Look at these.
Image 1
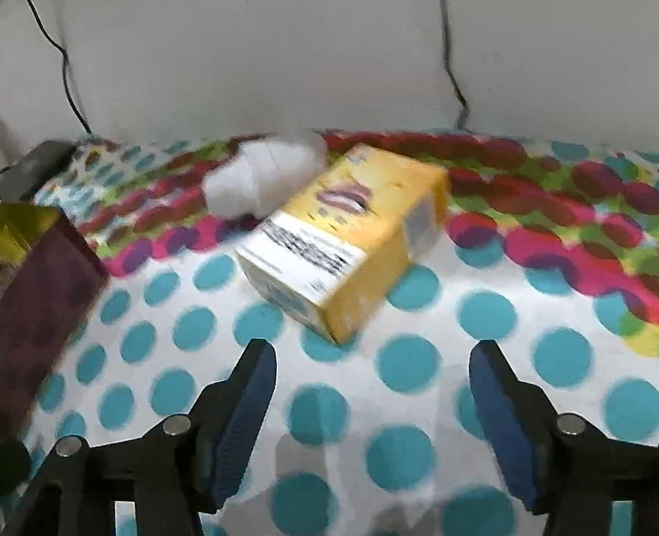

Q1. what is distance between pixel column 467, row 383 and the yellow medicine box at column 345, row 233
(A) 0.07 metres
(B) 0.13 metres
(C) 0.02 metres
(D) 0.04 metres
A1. A

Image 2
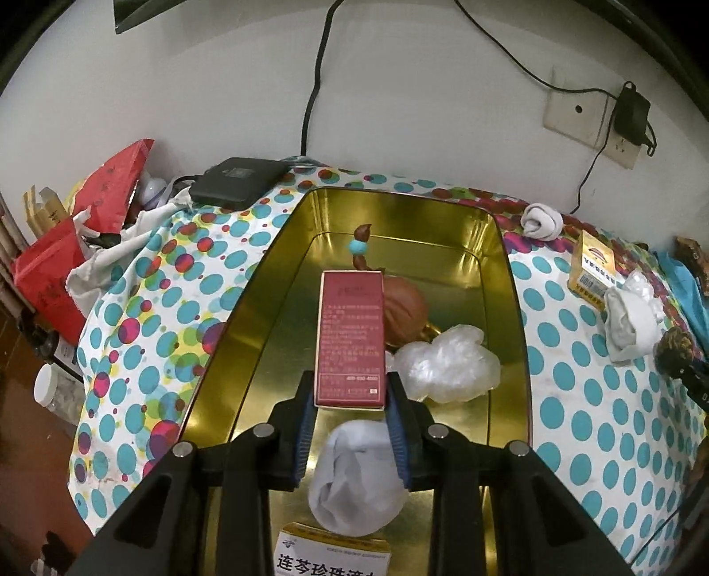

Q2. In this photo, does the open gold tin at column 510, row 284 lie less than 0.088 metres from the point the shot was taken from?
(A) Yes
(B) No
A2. B

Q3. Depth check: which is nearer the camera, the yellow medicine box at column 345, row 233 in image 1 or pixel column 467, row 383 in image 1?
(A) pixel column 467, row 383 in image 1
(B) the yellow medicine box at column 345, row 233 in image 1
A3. A

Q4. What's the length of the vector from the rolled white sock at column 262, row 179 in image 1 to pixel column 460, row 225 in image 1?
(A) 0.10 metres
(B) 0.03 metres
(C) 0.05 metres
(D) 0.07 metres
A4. A

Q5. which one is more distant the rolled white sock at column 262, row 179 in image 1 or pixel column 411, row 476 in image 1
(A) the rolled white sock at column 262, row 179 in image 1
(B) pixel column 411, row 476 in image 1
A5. A

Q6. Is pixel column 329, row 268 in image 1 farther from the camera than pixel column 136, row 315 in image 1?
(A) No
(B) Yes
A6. A

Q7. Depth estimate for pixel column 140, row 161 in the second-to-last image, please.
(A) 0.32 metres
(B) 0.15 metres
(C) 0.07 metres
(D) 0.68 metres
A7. A

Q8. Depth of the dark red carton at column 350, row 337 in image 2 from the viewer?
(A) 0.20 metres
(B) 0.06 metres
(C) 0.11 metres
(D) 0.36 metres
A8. C

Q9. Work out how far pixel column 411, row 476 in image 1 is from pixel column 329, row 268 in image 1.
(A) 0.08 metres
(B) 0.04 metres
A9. A

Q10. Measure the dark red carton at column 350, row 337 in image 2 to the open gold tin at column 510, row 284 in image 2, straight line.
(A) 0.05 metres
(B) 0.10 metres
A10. B

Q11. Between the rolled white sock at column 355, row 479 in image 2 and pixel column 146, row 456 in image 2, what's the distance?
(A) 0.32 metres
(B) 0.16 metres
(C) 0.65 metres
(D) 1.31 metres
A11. B

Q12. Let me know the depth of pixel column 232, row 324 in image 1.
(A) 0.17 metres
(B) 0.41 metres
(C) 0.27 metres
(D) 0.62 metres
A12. A

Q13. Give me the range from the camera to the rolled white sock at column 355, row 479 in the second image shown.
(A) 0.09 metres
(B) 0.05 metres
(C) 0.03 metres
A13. A

